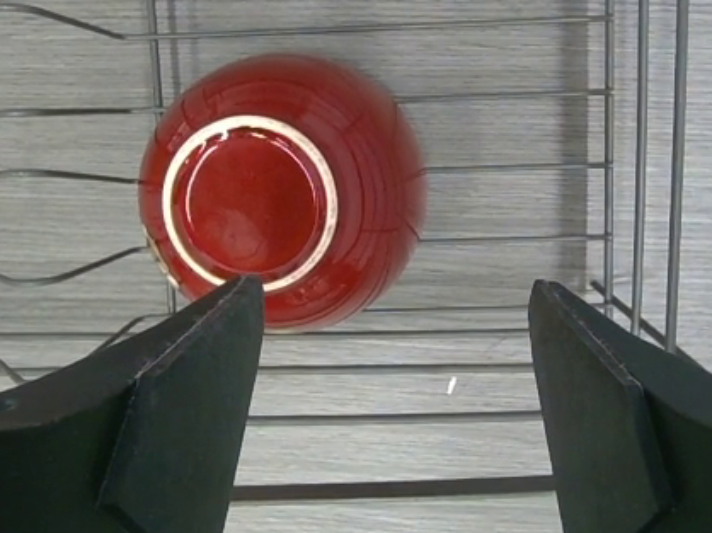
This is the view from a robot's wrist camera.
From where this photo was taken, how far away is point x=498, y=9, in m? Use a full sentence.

Point x=498, y=9 sits 0.282 m from the camera.

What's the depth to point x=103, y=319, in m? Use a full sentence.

In this image, the depth of point x=103, y=319 is roughly 0.334 m.

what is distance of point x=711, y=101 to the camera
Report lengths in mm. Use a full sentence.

Looking through the camera, point x=711, y=101 is about 279 mm away.

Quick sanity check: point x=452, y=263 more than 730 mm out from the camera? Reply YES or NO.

NO.

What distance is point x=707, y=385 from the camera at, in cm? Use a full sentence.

From the lens, point x=707, y=385 is about 8.5 cm away.

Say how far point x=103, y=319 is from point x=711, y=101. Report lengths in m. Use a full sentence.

The direct distance between point x=103, y=319 and point x=711, y=101 works out to 0.300 m.

